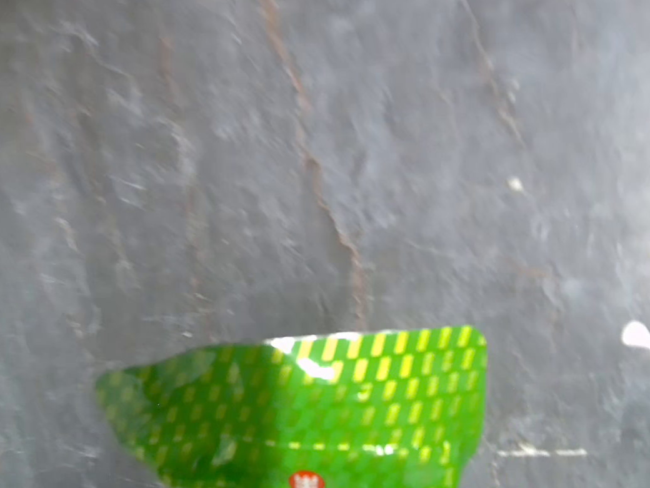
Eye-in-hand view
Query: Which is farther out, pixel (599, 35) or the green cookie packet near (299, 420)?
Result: pixel (599, 35)
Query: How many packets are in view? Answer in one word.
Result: One
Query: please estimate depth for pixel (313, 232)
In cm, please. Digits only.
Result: 14.8
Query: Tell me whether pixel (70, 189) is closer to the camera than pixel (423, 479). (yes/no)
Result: No
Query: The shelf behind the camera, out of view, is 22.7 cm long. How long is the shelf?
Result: 22.7 cm
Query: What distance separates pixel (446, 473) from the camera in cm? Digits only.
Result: 7.5
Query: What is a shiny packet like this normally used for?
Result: It is normally used to hold and protect a product such as food.
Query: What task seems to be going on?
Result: Reaching for or picking up a packet
